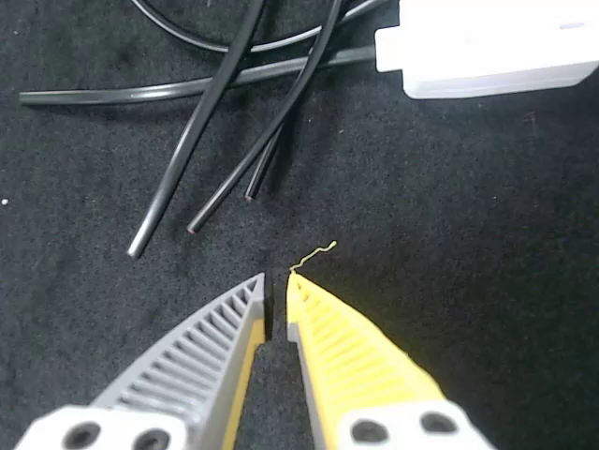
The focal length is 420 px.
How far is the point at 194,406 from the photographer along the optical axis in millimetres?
76

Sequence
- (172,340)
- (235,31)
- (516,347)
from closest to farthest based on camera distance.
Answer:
(172,340) < (516,347) < (235,31)

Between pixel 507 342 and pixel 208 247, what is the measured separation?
3.77 inches

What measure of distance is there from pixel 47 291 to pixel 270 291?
0.082m

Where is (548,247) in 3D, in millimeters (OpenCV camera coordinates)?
(75, 8, 123)

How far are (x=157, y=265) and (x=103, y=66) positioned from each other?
75mm

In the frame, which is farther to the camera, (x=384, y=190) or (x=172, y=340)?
(x=384, y=190)

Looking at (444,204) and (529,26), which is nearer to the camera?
(529,26)

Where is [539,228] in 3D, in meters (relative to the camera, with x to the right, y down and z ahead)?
(0.072, 0.002, 0.124)

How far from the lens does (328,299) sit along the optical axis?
11.0cm

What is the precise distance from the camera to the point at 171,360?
8.8 centimetres

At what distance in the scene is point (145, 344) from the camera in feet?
0.475

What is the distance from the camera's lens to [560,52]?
10.7 cm

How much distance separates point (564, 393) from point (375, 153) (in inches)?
3.45

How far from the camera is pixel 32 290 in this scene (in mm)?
154

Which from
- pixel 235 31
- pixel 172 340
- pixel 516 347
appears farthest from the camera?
pixel 235 31

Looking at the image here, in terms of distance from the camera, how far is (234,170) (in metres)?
0.137

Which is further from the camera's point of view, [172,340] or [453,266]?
[453,266]

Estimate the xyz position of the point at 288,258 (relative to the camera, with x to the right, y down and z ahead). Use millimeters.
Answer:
(0, 12, 137)

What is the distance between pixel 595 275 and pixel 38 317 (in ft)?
0.593

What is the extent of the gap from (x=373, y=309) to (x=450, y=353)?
0.025 meters

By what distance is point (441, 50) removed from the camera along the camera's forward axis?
0.371 feet

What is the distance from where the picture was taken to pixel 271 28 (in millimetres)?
143
